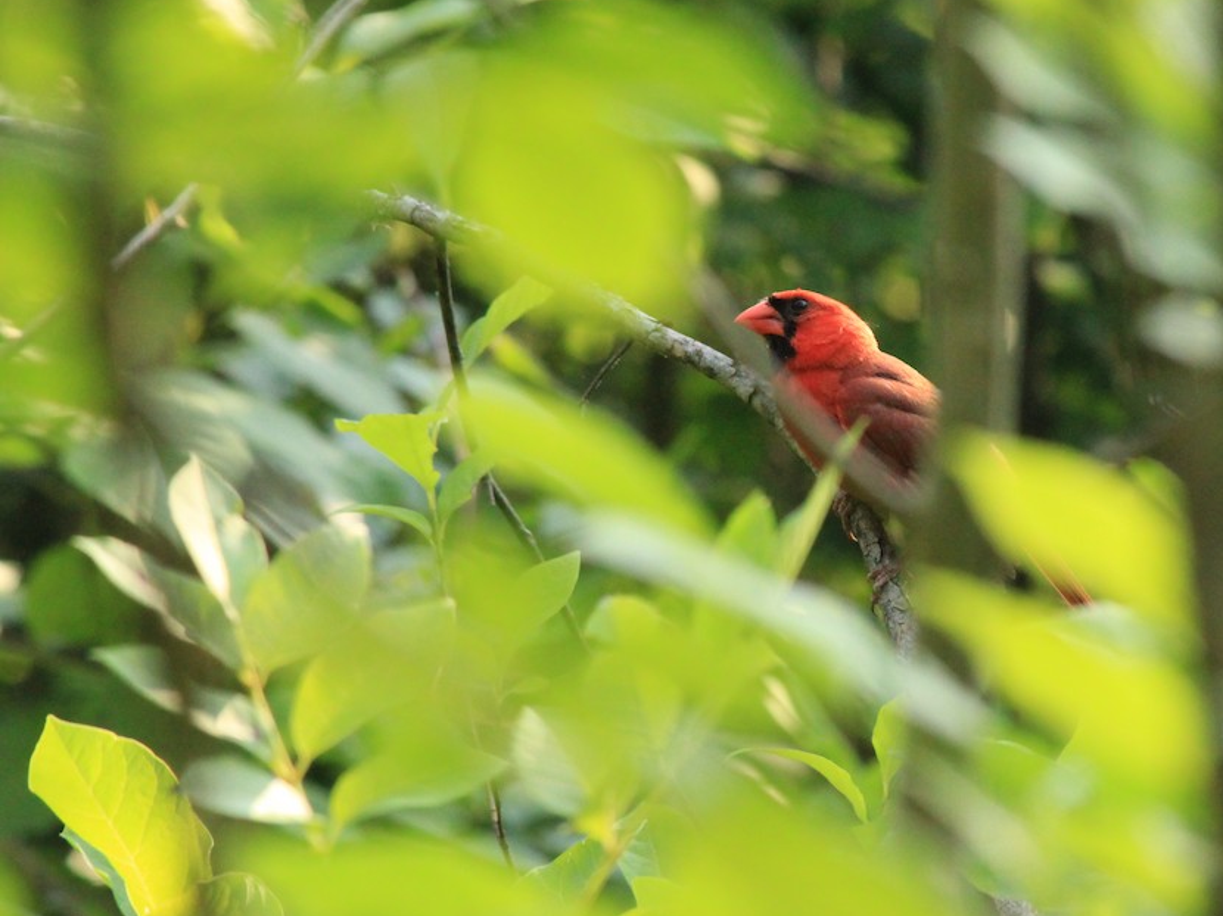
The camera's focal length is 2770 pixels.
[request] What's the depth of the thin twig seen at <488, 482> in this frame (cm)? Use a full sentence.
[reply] In camera coordinates, the thin twig seen at <488, 482> has a depth of 121.1 cm.
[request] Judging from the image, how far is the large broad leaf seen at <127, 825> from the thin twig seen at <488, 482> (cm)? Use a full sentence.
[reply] The vector from the large broad leaf seen at <127, 825> to the thin twig seen at <488, 482> has a length of 38.4 cm.
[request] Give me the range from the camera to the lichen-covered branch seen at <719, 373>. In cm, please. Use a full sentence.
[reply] The camera is separated from the lichen-covered branch seen at <719, 373> by 146.5 cm.
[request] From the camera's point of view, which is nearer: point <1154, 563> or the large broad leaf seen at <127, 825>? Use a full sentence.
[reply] The nearer to the camera, of point <1154, 563> and the large broad leaf seen at <127, 825>, is point <1154, 563>.
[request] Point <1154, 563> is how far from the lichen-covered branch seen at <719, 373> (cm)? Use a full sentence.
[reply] The 3D distance between the lichen-covered branch seen at <719, 373> and point <1154, 563> comes to 88.5 cm.
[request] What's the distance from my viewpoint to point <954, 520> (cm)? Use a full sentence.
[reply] In this image, the depth of point <954, 520> is roughly 61.0 cm.
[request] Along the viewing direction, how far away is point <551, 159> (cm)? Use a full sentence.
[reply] The image puts point <551, 159> at a depth of 54.4 cm.
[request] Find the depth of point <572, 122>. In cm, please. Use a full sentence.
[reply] Looking through the camera, point <572, 122> is about 54.5 cm away.
